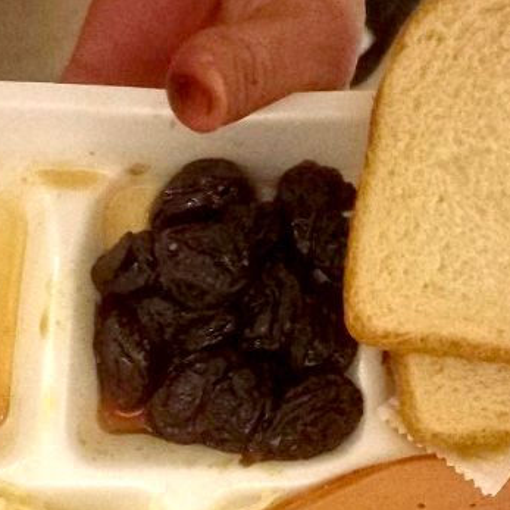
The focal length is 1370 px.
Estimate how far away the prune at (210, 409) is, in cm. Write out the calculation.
Opposite edges: (149, 403), (272, 403)
True span ≈ 3.4 cm
Apparent span = 272 − 149 = 123 px
Depth = focal length × true span ÷ apparent span = 1370 × 3.4 ÷ 123 = 37.9 cm
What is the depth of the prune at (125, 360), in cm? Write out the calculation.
Opposite edges: (123, 306), (123, 413)
True span ≈ 3.0 cm
Apparent span = 413 − 306 = 107 px
Depth = focal length × true span ÷ apparent span = 1370 × 3.0 ÷ 107 = 38.4 cm
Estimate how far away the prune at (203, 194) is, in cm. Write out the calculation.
Opposite edges: (148, 217), (258, 194)
True span ≈ 3.0 cm
Apparent span = √((258 − 148)² + (217 − 194)²) = 112 px
Depth = focal length × true span ÷ apparent span = 1370 × 3.0 ÷ 112 = 36.7 cm
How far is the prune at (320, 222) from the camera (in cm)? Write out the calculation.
Opposite edges: (327, 166), (327, 281)
True span ≈ 3.2 cm
Apparent span = 281 − 166 = 115 px
Depth = focal length × true span ÷ apparent span = 1370 × 3.2 ÷ 115 = 38.1 cm
